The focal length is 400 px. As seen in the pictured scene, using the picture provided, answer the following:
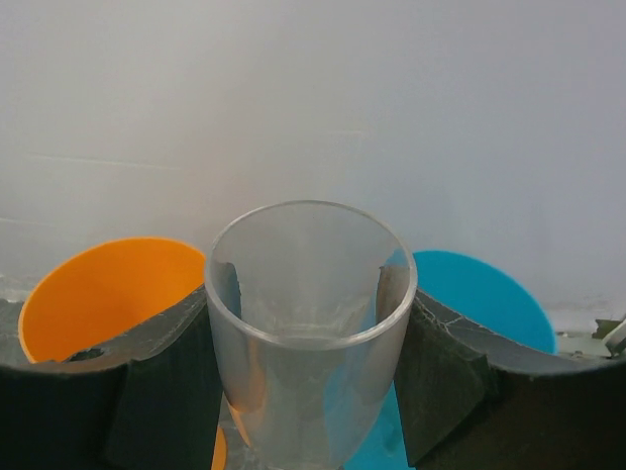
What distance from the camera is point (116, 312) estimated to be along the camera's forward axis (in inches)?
8.04

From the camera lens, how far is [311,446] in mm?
111

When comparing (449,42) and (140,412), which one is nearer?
(140,412)

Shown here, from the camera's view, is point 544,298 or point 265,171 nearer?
point 265,171

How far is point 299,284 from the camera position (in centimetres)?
13.8

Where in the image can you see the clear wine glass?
(311, 285)

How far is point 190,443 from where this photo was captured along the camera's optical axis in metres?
0.089

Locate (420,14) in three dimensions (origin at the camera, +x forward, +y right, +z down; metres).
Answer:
(0.224, 0.062, -0.126)

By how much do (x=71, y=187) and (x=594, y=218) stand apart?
413 millimetres

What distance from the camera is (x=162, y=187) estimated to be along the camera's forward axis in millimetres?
291

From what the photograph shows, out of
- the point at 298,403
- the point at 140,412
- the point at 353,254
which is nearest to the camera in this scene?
the point at 140,412

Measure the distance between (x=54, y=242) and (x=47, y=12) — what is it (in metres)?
0.178

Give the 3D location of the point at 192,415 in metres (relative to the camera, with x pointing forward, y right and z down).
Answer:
(0.090, -0.028, 0.042)

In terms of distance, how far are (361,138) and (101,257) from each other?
17.6 cm

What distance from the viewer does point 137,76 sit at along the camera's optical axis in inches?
9.53

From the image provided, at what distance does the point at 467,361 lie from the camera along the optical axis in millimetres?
67

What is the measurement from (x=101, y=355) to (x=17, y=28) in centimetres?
24.5

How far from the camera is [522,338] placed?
0.195 metres
